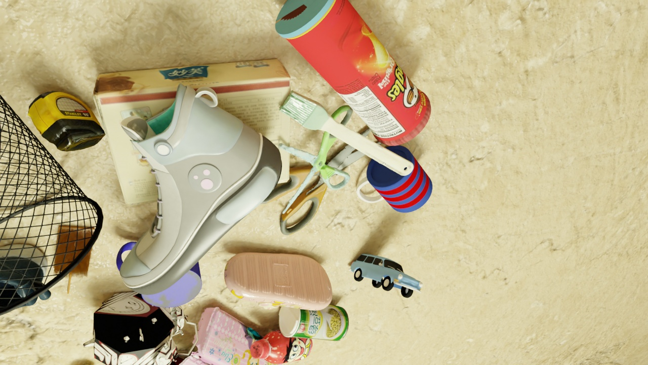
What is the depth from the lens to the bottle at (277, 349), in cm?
86.4
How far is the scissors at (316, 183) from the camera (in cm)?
69.8
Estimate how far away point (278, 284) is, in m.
0.72
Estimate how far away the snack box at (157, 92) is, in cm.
56.0
